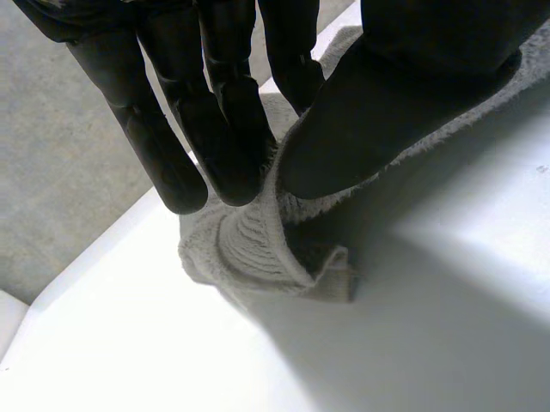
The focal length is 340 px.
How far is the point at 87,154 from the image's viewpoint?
0.609 meters

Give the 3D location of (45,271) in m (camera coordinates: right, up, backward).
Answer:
(-0.436, -0.119, -0.634)

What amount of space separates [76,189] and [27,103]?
15.9cm

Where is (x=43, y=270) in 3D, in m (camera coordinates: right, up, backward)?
(-0.439, -0.117, -0.631)

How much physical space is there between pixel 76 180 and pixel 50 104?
13.5 centimetres

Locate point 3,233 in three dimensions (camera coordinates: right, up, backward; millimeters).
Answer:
(-481, -43, -589)

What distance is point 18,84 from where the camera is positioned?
542 millimetres

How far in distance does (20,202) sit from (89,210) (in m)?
0.109

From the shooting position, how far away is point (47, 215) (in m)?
0.610

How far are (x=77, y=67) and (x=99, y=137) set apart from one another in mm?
120

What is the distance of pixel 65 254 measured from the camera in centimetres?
63.9

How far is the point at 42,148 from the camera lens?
1.899ft

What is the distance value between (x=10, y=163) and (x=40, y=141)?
6.1 centimetres

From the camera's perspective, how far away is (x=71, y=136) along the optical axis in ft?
1.940

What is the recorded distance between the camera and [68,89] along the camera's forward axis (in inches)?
22.50

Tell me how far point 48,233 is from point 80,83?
10.98 inches

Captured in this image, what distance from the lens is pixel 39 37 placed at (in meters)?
0.537

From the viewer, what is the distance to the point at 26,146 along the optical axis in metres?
0.569
